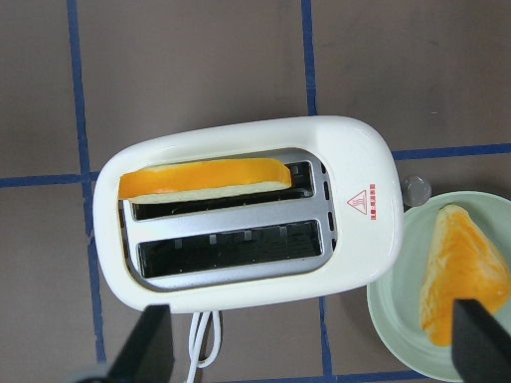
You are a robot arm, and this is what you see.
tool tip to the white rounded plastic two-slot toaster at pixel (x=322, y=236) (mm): 169
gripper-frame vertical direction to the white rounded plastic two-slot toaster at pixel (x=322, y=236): down
